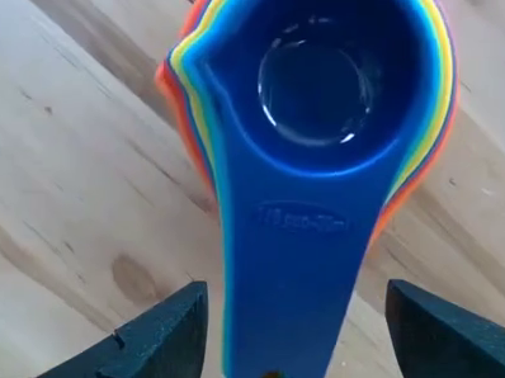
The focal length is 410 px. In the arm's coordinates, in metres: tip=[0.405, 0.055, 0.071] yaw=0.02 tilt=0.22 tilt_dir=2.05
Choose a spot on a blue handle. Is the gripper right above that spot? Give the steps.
Blue handle: at (286, 277)
Where the gripper would land: (303, 287)
Error right in the picture ≈ -0.005 m
Error up in the picture ≈ 0.002 m
Picture right, in the arm's axes = (cos(yaw), sin(yaw)) = (cos(0.02), sin(0.02)) = (1.000, 0.020)
Picture up, in the arm's axes = (-sin(yaw), cos(yaw)) = (-0.020, 1.000)
Move = error right · picture right + error up · picture up = -0.005 · (1.000, 0.020) + 0.002 · (-0.020, 1.000) = (-0.005, 0.002) m
Goal = tip + move = (0.405, 0.055) + (-0.005, 0.002) = (0.400, 0.057) m
Distance to move = √((-0.005)² + 0.002²) = 0.005 m
Lined up (within 0.02 m)? 0.005 < 0.02, so yes
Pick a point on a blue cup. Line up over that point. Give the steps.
Blue cup: at (319, 80)
Where the gripper would land: (303, 287)
Error right in the picture ≈ 0.004 m
Error up in the picture ≈ 0.058 m
Picture right, in the arm's axes = (cos(yaw), sin(yaw)) = (cos(0.02), sin(0.02)) = (1.000, 0.020)
Picture up, in the arm's axes = (-sin(yaw), cos(yaw)) = (-0.020, 1.000)
Move = error right · picture right + error up · picture up = 0.004 · (1.000, 0.020) + 0.058 · (-0.020, 1.000) = (0.003, 0.058) m
Goal = tip + move = (0.405, 0.055) + (0.003, 0.058) = (0.408, 0.113) m
Distance to move = √(0.003² + 0.058²) = 0.058 m
Lined up already (within 0.02 m)? 0.058 ≥ 0.02, so no
